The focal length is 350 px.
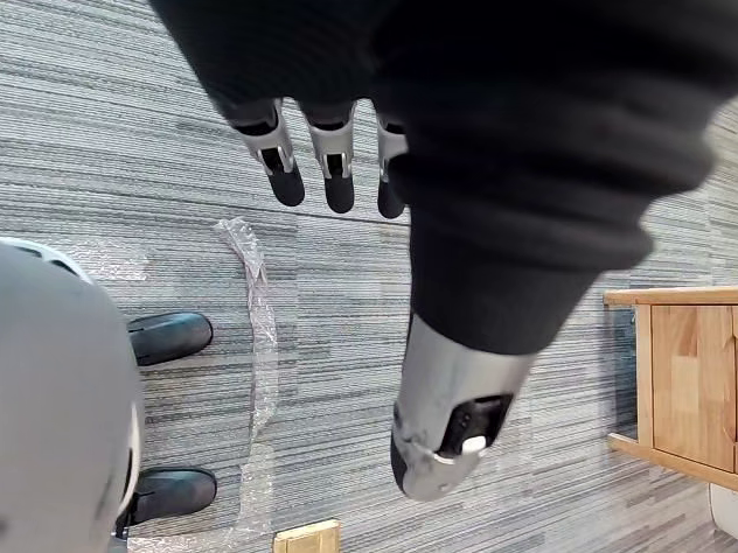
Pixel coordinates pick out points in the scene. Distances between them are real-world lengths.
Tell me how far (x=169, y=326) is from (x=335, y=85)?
0.532 m

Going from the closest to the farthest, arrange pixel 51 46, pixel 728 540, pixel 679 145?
pixel 679 145, pixel 51 46, pixel 728 540

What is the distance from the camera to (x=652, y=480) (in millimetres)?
947

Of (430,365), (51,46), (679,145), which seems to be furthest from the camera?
(51,46)

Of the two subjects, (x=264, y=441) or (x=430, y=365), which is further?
(x=264, y=441)

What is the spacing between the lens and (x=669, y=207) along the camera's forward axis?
1062 millimetres

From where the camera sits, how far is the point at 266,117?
0.396 feet

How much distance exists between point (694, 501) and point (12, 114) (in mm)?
1861

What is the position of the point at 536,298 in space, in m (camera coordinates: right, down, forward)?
(0.030, 0.004, 0.063)

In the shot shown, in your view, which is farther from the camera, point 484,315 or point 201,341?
point 201,341

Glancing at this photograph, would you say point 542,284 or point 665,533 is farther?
point 665,533

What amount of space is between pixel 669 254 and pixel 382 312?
3.210 ft

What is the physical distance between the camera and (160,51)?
1.841ft

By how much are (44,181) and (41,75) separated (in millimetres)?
154

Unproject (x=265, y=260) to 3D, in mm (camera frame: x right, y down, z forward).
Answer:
(-171, -26, 585)

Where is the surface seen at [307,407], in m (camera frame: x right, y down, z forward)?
(-0.104, 0.221, 0.589)

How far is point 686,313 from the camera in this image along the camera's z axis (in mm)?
761

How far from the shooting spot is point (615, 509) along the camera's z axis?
874 millimetres

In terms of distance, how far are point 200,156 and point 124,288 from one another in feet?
0.753

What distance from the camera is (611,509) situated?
868mm

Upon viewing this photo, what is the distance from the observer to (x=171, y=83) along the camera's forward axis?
0.563 metres

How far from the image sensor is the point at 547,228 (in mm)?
54

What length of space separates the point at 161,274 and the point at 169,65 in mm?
326
